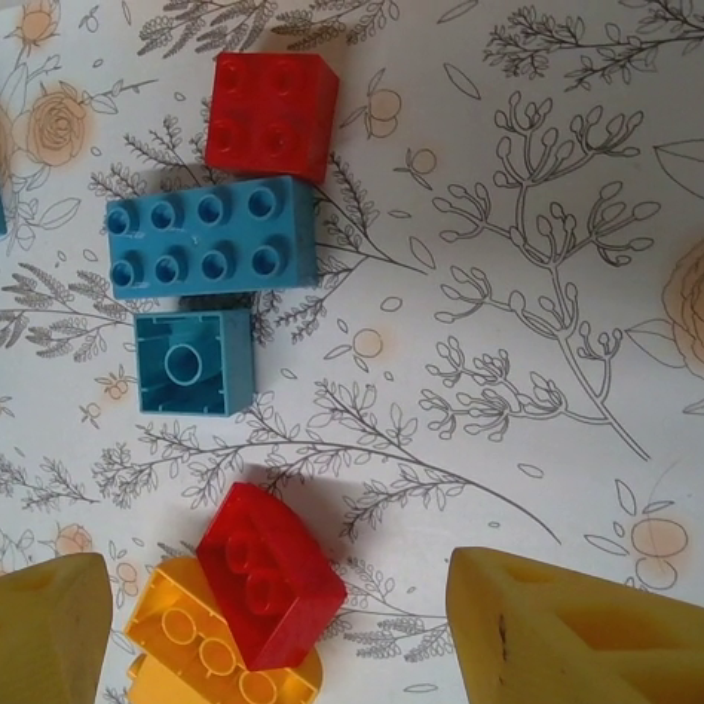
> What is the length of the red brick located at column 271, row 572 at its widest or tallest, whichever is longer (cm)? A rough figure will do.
Judging from the image, the red brick located at column 271, row 572 is about 5 cm long.
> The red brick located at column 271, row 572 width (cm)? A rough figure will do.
Side to side, the width of the red brick located at column 271, row 572 is about 4 cm.
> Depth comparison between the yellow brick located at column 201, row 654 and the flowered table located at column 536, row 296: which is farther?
Between the yellow brick located at column 201, row 654 and the flowered table located at column 536, row 296, the greater distance from the camera belongs to the yellow brick.
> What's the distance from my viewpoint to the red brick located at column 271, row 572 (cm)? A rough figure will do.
The estimated depth of the red brick located at column 271, row 572 from the camera is 17 cm.
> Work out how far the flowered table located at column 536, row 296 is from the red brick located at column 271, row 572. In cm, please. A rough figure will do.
Measured point to point, the flowered table located at column 536, row 296 and the red brick located at column 271, row 572 are 11 cm apart.
